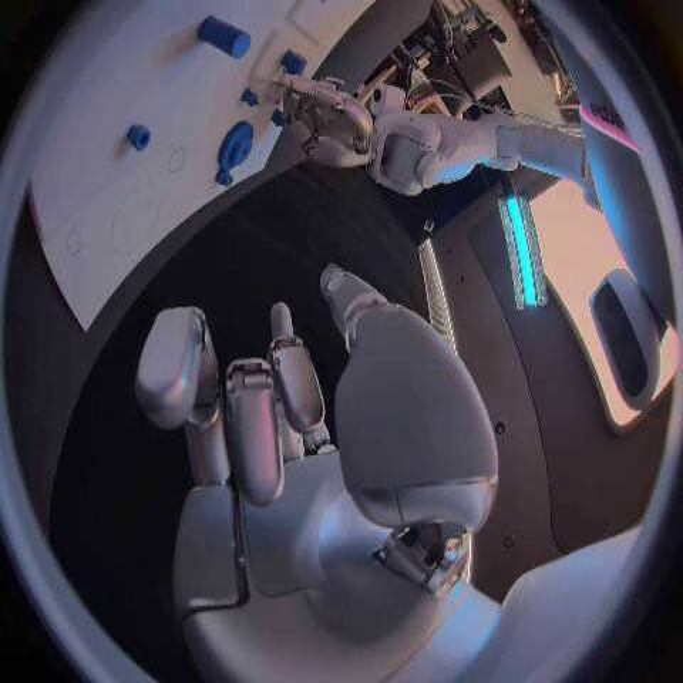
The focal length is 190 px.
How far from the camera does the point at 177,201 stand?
16.0cm

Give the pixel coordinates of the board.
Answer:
(86, 171)

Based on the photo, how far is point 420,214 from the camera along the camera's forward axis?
8.161ft

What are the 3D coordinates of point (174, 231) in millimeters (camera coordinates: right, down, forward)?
(-225, -122, 195)

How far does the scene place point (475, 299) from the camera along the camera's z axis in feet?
5.281

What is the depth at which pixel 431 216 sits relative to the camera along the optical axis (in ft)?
8.112

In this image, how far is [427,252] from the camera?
2507 mm

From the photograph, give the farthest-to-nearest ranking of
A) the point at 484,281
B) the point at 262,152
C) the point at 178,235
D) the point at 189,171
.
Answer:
the point at 484,281 → the point at 262,152 → the point at 178,235 → the point at 189,171

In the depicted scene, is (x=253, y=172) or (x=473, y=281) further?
(x=473, y=281)

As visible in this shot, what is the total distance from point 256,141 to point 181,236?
0.571 ft

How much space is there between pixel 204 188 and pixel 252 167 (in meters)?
0.137

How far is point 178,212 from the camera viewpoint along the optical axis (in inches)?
6.93

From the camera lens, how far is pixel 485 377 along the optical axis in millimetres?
1256

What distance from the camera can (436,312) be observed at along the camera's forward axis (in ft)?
6.469

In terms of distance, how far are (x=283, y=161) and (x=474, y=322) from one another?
184.4 cm

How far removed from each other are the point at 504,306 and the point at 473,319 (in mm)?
322

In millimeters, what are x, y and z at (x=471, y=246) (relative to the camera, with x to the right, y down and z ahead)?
(1641, -911, 1891)

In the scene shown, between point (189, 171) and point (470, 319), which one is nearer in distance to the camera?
point (189, 171)
